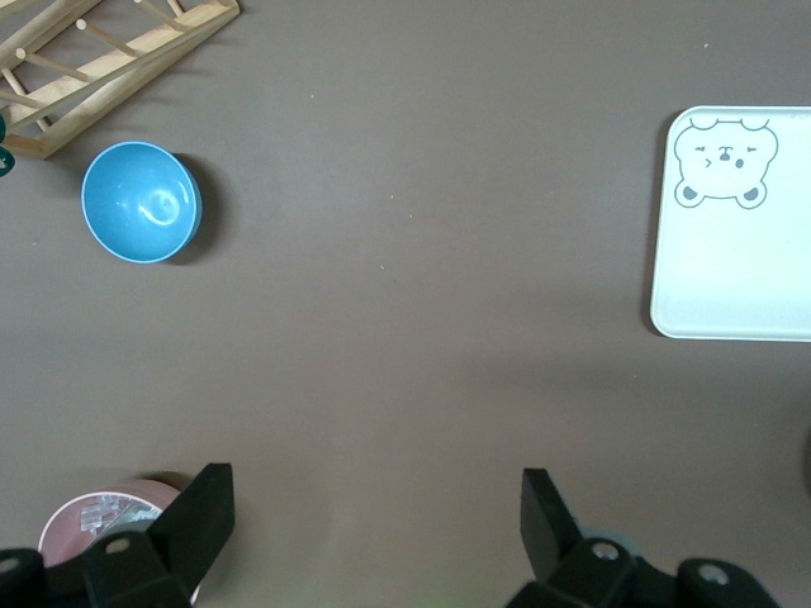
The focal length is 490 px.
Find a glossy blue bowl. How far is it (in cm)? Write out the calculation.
Location: (141, 202)
Endpoints: (141, 142), (141, 262)
Span in the image = 262 - 142 = 120 px
Real span ≈ 13.6 cm
Distance from the camera = focal length · real span / span in the image = 490 · 13.6 / 120 = 55.5 cm
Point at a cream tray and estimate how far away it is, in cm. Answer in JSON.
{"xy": [735, 253], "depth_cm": 57.8}
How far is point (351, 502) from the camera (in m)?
0.66
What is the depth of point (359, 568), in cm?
67.0
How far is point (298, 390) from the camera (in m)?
0.63
